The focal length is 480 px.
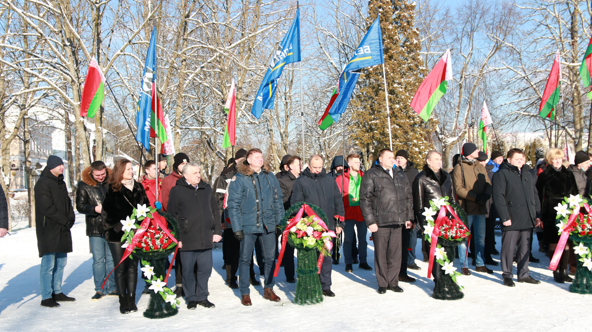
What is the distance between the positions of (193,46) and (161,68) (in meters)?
3.48

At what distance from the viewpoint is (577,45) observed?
71.7 ft

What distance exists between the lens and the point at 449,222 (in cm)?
620

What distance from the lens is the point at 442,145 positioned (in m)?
32.9

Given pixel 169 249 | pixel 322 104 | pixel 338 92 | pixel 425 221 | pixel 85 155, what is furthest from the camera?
pixel 322 104

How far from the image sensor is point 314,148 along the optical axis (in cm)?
3622

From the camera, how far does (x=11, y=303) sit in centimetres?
652

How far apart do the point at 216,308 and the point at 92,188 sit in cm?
246

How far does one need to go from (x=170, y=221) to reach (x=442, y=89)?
6.19 meters

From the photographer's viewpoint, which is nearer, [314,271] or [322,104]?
[314,271]

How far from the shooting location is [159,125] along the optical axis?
8.47 metres

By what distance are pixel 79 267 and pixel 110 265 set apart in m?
2.63

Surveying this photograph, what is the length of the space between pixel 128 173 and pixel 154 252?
1.09 m

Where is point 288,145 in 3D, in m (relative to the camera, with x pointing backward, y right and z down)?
(-30.09, -0.49, -1.27)

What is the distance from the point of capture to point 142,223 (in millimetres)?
5609

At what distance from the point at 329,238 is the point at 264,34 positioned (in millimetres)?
15307

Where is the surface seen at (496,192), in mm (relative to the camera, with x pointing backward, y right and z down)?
(-7004, 2934, 387)

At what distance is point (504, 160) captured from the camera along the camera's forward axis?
23.3 ft

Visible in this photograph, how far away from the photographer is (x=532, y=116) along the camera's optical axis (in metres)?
25.7

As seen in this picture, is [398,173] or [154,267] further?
[398,173]

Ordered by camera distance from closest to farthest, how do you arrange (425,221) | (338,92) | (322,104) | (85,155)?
(425,221) → (338,92) → (85,155) → (322,104)

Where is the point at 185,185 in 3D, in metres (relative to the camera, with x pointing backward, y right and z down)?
(-6.00, -1.38, 0.24)

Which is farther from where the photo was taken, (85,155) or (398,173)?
(85,155)
